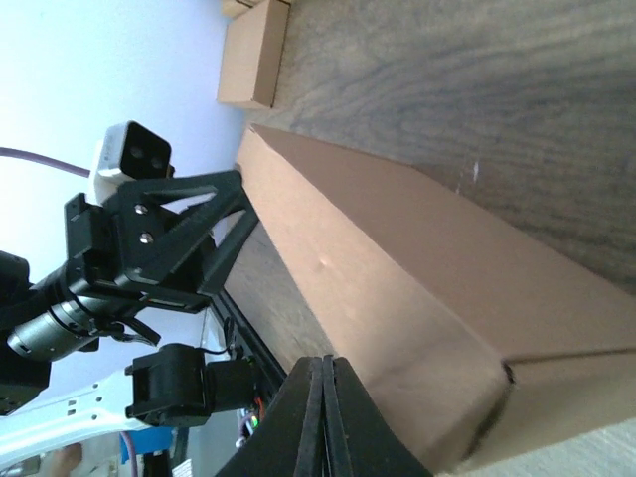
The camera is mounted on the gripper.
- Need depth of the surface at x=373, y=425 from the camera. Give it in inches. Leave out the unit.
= 2.4
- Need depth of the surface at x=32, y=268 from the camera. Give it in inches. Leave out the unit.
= 25.0
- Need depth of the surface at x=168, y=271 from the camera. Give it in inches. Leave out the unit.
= 8.9
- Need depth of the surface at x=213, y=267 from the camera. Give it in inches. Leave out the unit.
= 10.0
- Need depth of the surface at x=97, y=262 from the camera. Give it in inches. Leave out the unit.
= 8.6
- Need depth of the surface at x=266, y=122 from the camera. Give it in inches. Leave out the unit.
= 22.2
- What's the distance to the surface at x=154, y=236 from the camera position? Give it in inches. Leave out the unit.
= 9.0
